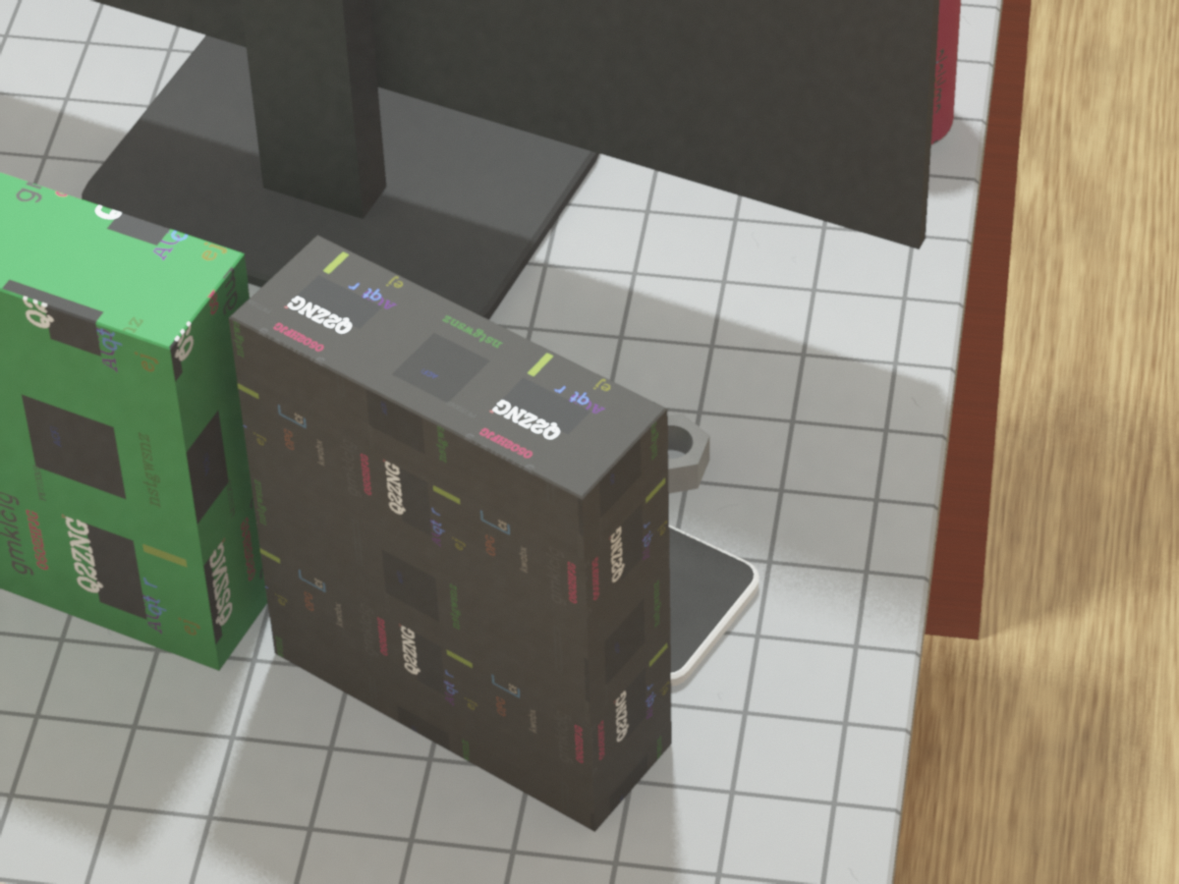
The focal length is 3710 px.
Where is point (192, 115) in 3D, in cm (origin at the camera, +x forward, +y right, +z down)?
(185.1, -19.8, -16.3)

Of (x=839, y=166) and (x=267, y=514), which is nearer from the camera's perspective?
(x=267, y=514)

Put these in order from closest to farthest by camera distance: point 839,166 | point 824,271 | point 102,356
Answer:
point 102,356, point 839,166, point 824,271

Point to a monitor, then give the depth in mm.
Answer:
[537,68], 1710 mm

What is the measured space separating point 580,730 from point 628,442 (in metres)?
0.149

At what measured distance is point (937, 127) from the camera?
182.4 cm

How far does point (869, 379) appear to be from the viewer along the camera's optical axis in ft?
5.675

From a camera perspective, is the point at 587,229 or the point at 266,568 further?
the point at 587,229

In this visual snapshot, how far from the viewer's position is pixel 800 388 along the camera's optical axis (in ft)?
5.666

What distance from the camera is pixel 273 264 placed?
5.831ft

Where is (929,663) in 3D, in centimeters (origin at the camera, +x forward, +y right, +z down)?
(266.0, 24.4, 15.9)

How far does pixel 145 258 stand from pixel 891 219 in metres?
0.361

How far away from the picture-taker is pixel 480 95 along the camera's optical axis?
1.739 metres

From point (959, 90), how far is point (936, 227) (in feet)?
0.327

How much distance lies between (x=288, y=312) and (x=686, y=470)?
0.881 ft

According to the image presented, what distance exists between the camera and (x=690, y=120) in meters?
1.689

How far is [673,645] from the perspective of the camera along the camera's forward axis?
1613 millimetres

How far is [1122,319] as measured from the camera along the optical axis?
2890 millimetres
